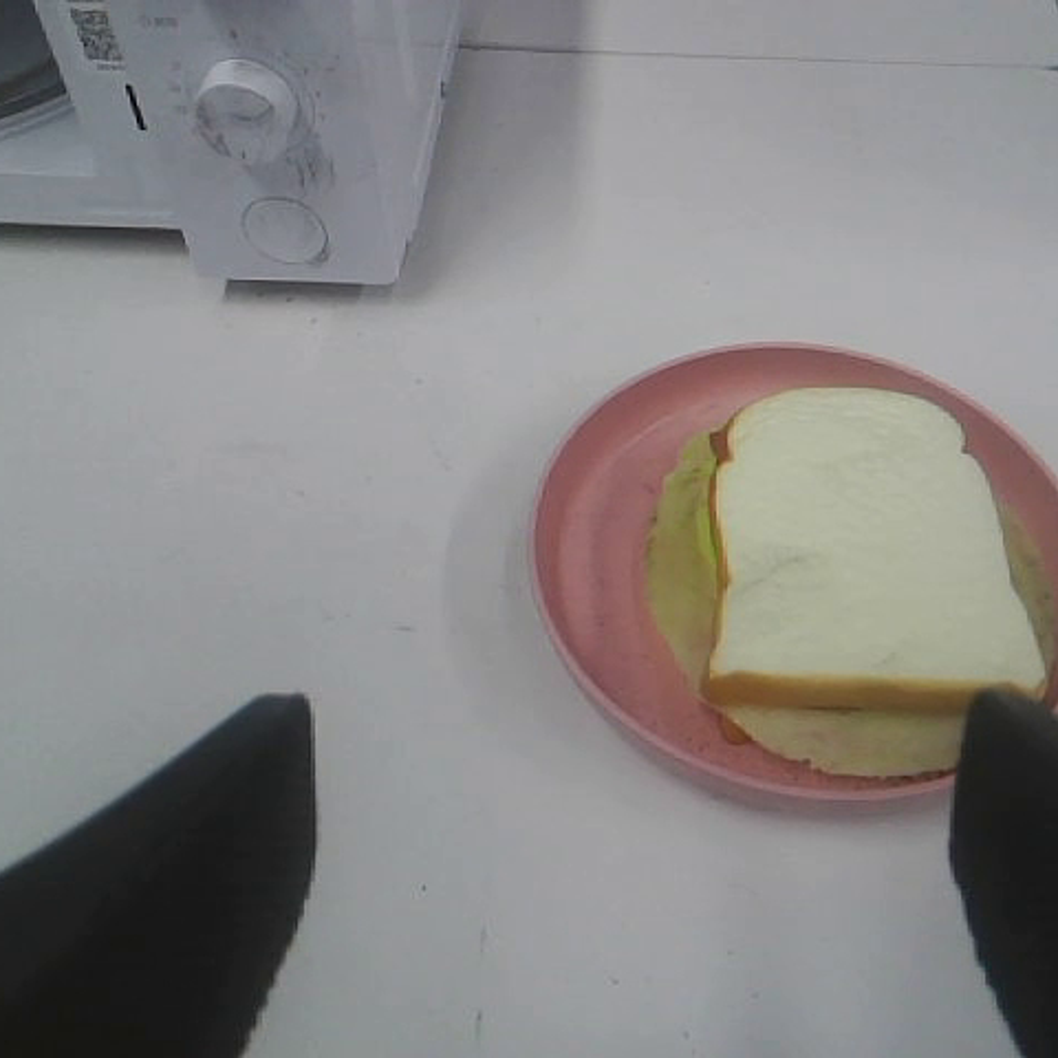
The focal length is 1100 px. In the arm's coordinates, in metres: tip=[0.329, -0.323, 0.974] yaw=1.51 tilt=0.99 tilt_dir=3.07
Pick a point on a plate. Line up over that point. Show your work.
Plate: at (594, 543)
Where the gripper would land: below the image
Error right in the image ≈ -0.005 m
Error up in the image ≈ 0.190 m
Image right, in the arm's axes = (cos(yaw), sin(yaw)) = (cos(1.51), sin(1.51)) = (0.061, 0.998)
Image up, in the arm's axes = (-sin(yaw), cos(yaw)) = (-0.998, 0.061)
Move = error right × image right + error up × image up = -0.005 × (0.061, 0.998) + 0.190 × (-0.998, 0.061) = (-0.190, 0.007) m
Target = tip + move = (0.329, -0.323) + (-0.190, 0.007) = (0.139, -0.316) m
Length of the move = √((-0.190)² + 0.007²) = 0.190 m
Lined up already (within 0.02 m)? 0.190 ≥ 0.02, so no
